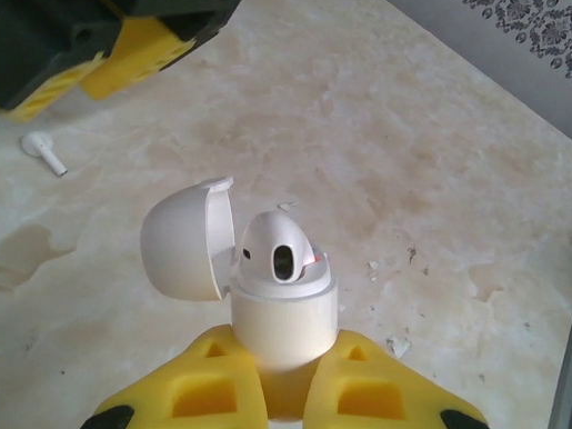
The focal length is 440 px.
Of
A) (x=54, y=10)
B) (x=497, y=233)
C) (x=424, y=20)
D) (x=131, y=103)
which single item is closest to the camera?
(x=54, y=10)

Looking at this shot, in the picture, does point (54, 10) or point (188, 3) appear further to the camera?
point (188, 3)

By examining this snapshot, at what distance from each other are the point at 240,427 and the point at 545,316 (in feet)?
1.147

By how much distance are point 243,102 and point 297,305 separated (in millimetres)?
302

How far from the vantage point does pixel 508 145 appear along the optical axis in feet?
1.603

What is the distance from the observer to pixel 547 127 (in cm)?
56.1

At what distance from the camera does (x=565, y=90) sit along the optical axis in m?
0.607

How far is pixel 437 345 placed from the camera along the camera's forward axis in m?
0.281

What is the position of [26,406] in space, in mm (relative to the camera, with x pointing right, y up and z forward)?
(-108, -80, 181)

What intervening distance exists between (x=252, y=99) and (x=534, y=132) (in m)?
0.377

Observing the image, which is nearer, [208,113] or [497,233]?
[208,113]

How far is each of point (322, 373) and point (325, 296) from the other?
0.52 inches

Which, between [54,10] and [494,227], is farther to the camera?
[494,227]

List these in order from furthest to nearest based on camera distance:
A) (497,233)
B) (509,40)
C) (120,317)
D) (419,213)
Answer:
(509,40) > (497,233) > (419,213) > (120,317)

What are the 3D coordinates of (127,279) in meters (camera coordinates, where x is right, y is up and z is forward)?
(-0.084, -0.034, 0.230)

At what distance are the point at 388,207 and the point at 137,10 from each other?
0.841 ft

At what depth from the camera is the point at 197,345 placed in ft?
0.270

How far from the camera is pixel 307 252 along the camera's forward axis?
3.31 inches

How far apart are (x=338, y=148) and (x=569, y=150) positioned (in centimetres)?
35.9

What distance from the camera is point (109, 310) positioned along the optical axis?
0.712ft

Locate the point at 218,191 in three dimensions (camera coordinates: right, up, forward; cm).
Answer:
(-1.5, 0.5, 9.9)

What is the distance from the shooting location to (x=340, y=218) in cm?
31.8

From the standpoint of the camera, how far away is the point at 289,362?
0.079 meters
